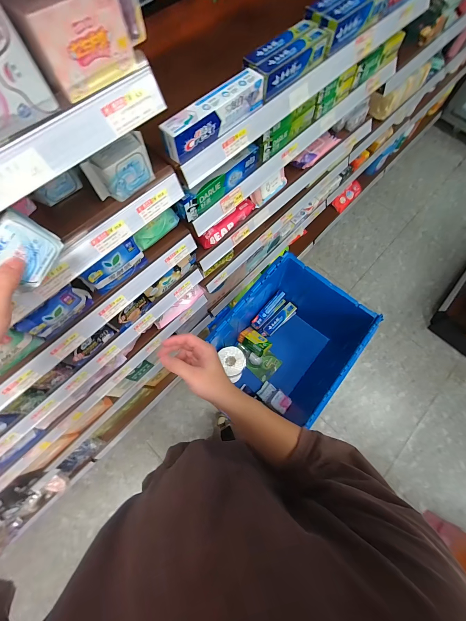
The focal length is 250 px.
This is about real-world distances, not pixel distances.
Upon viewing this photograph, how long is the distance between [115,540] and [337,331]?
97.6cm

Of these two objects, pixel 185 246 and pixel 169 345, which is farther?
pixel 185 246

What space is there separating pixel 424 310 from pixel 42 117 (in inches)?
88.59

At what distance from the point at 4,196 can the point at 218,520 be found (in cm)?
44.0

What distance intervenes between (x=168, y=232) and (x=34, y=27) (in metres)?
0.375

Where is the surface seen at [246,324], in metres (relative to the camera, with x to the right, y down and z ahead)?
(0.061, 0.065, 1.161)

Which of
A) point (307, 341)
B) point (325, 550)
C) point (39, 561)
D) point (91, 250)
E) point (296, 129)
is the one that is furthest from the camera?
point (39, 561)

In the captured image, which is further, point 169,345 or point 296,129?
point 296,129

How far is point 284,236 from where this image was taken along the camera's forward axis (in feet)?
4.396

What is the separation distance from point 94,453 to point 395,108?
2.346 meters

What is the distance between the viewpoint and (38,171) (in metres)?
0.279

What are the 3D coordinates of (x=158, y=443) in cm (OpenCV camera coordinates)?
(-46.3, 82.6, 157.1)

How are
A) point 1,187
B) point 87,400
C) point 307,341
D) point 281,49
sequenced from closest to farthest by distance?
point 1,187 → point 281,49 → point 87,400 → point 307,341

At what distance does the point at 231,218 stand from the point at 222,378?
1.690 ft

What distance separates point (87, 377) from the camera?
70.6cm

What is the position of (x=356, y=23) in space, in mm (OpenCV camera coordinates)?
(272, -633, 558)

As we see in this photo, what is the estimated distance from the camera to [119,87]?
290 mm

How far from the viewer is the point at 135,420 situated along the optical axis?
4.762 ft

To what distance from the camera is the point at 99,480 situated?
1.487 metres

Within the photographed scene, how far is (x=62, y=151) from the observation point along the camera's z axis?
28.2 centimetres

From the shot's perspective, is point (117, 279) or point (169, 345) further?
point (117, 279)

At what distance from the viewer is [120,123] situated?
30.4 cm

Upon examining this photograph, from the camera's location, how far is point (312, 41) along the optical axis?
19.77 inches
